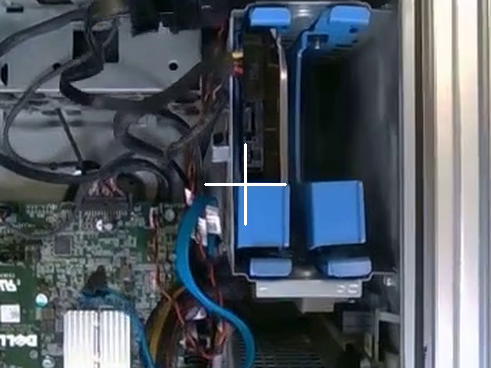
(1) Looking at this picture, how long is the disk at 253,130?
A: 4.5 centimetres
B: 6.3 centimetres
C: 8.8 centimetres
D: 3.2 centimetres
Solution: B
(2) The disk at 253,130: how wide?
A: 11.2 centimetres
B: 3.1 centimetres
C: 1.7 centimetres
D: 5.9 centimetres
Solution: C
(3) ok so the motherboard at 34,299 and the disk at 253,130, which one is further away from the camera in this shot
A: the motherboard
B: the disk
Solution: A
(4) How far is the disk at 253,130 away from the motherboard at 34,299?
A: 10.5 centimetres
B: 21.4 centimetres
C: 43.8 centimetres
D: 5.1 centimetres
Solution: B
